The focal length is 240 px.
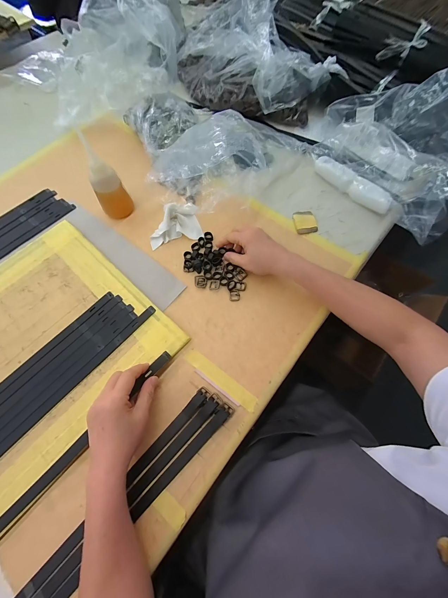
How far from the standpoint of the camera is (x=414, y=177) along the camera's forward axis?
0.487 m

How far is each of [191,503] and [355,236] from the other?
571mm

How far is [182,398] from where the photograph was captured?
38.2 cm

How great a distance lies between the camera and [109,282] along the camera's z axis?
0.466 m

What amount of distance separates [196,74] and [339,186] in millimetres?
561

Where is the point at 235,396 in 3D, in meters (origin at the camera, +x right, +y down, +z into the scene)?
(0.019, 0.156, 0.382)

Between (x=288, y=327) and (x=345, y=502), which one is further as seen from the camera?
(x=288, y=327)

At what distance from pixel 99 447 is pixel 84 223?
1.471 feet

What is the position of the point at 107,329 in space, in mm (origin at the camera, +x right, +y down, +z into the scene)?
(-207, 55, 423)

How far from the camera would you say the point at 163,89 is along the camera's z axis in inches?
26.06

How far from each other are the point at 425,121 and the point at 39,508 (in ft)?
3.445

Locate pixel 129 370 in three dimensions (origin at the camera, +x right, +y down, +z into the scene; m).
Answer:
(-0.138, 0.103, 0.346)

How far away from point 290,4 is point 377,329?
113.9 centimetres

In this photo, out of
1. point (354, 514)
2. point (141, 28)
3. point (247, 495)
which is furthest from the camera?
point (141, 28)

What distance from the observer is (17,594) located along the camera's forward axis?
0.286 m

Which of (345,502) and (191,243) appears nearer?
(345,502)

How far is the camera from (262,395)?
15.15 inches

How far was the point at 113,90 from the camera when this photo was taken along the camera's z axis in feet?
2.008

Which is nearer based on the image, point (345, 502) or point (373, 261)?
point (345, 502)

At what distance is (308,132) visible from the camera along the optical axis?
65.8 centimetres

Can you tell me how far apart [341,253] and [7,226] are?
72.5cm

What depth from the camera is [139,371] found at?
35.6cm

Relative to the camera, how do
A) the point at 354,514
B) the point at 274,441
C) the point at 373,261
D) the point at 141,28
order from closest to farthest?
the point at 354,514, the point at 274,441, the point at 141,28, the point at 373,261
